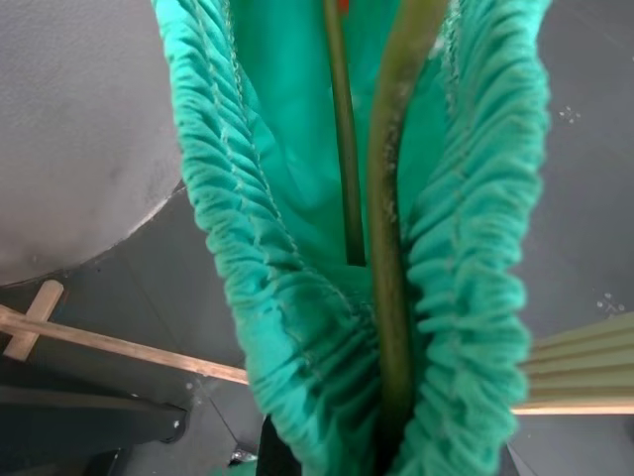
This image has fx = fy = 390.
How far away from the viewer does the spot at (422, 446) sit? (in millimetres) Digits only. 66
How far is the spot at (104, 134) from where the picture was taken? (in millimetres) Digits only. 680
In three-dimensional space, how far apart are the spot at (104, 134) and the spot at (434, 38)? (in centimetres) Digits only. 73.8
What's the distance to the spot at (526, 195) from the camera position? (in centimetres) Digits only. 6.2
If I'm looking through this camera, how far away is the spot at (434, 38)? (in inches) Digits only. 2.7
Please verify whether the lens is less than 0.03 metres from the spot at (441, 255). No
